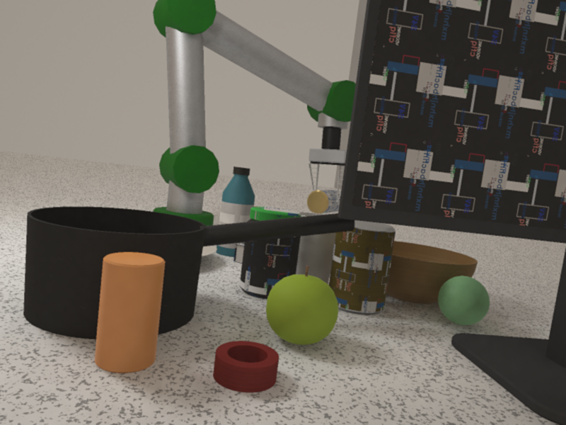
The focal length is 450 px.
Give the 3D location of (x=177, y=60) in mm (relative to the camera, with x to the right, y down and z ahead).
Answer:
(-232, -336, 994)

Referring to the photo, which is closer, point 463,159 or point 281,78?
point 463,159

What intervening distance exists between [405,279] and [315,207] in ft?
2.134

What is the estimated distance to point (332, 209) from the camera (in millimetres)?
1266

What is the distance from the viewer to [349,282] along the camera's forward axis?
1.801ft

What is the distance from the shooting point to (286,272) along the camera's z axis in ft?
1.862

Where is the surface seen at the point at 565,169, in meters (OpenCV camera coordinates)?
(0.250, -0.038, 0.397)

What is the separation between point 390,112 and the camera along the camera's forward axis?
37.1 centimetres

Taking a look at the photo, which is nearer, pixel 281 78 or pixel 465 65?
pixel 465 65

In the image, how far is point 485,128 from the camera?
383 mm

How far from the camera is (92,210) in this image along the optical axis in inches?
20.43

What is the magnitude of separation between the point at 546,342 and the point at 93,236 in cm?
48.7

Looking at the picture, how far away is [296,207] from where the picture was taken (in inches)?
80.07

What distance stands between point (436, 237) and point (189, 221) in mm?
1171

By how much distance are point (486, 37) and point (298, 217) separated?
0.817 ft

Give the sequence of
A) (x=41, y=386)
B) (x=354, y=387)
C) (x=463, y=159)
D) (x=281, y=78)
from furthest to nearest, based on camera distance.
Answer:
(x=281, y=78) → (x=463, y=159) → (x=354, y=387) → (x=41, y=386)

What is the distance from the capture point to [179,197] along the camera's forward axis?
1.039m

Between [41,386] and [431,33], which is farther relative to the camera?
[431,33]

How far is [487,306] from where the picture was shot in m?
0.542

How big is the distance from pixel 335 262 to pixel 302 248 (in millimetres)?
78

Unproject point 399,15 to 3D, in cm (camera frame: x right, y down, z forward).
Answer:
(9.4, -15.9, 36.3)

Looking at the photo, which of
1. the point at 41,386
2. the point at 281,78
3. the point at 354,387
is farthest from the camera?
the point at 281,78

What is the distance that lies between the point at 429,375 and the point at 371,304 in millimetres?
155
